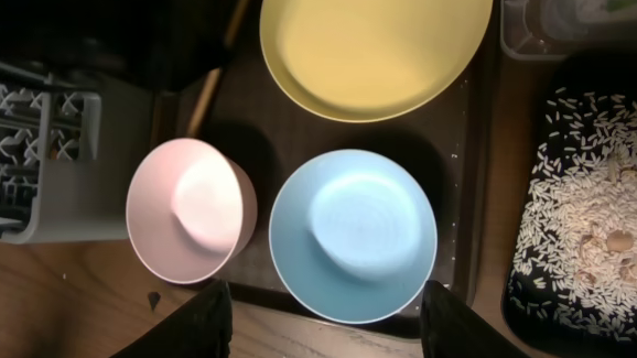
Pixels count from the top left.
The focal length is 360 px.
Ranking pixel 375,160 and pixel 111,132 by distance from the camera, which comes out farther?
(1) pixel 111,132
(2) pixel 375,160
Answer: 1
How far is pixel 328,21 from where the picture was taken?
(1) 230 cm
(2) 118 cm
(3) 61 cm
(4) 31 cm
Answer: 4
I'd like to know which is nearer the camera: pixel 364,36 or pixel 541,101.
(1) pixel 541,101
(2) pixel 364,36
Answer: 1
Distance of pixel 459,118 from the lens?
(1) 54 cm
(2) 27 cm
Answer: 2
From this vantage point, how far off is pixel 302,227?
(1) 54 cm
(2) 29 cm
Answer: 2
